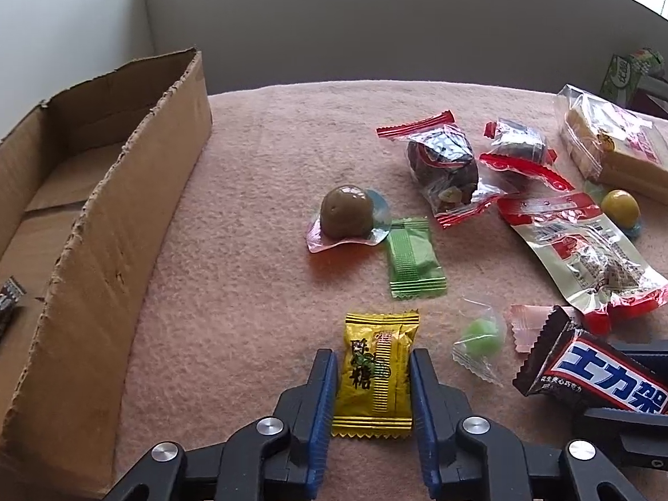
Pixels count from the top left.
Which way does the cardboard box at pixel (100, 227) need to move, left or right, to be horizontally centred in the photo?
right
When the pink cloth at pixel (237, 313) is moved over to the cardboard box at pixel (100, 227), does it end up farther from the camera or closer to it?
closer
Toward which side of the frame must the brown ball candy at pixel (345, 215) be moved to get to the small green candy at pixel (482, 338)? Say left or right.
right
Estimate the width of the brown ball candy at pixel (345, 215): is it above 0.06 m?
no
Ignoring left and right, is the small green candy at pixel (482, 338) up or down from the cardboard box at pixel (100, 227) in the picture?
down
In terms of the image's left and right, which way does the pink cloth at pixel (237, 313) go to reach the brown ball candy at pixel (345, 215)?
right
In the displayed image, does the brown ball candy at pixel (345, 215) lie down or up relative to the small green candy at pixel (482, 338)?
up
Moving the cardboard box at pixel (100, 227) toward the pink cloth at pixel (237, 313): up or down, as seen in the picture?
down
